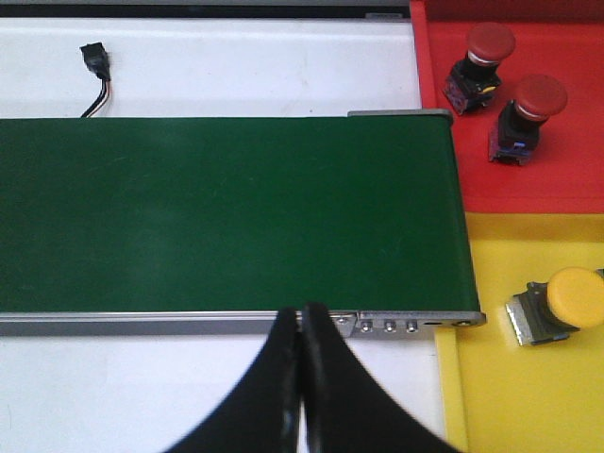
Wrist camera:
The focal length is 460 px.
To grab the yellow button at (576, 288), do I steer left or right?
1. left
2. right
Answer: 2.
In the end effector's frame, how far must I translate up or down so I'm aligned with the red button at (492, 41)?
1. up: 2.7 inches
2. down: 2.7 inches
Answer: 1.
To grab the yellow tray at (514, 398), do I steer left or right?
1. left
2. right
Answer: 2.
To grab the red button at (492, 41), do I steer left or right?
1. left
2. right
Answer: 2.
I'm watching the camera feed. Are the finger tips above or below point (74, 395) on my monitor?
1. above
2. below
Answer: 1.
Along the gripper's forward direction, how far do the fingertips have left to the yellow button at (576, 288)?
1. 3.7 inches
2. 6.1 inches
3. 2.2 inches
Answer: 2.
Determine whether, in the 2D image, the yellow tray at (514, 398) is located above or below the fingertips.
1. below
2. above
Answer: 1.
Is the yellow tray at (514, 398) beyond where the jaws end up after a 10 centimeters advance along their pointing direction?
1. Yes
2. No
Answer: 1.
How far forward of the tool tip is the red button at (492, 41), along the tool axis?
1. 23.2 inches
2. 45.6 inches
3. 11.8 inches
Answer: 3.
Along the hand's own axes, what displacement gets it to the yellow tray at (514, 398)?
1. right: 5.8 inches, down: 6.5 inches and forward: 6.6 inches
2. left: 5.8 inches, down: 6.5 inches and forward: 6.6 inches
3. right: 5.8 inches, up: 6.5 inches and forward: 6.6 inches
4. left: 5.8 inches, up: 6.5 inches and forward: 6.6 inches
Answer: 1.
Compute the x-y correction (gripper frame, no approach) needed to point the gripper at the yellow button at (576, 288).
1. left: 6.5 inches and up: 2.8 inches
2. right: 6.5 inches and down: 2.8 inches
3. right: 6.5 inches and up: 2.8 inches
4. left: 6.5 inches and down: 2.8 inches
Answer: 2.
